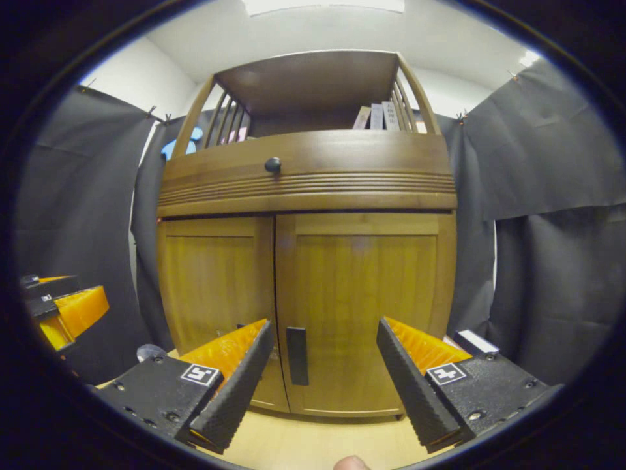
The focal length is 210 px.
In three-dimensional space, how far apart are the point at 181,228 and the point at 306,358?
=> Around 34.3 centimetres.
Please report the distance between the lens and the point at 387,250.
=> The camera is 28.6 centimetres from the point at 387,250.
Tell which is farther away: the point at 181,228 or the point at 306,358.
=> The point at 181,228 is more distant.
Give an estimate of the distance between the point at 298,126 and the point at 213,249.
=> I'd say 68.2 centimetres.
